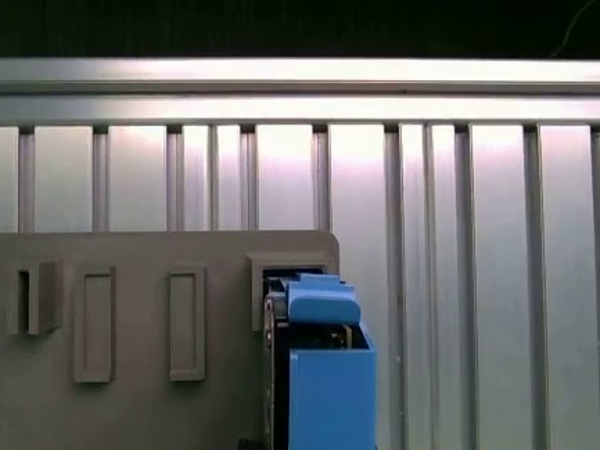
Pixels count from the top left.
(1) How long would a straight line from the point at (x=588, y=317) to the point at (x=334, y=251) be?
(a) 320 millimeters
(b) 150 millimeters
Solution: (b)
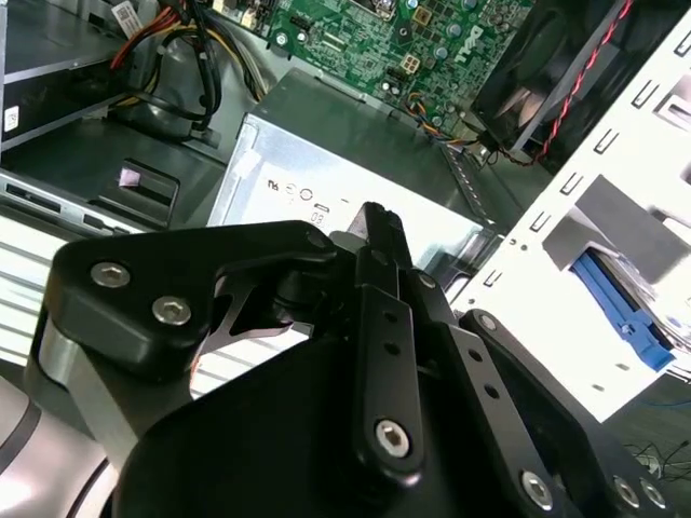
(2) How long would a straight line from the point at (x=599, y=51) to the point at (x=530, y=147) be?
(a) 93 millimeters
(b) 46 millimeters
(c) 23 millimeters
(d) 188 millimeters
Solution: (b)
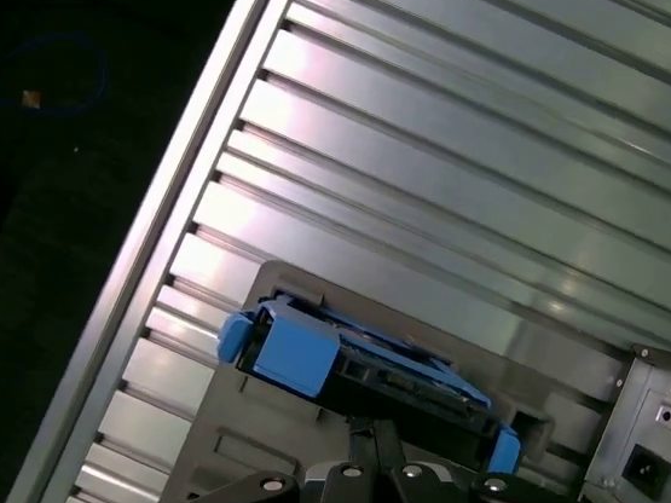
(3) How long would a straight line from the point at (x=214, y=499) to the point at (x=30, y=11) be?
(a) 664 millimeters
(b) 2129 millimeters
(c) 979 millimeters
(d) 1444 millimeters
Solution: (d)
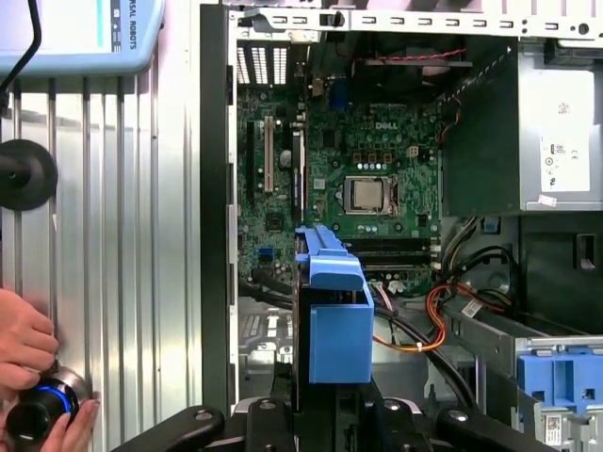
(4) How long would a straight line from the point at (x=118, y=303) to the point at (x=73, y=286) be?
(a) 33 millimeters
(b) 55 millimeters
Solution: (b)
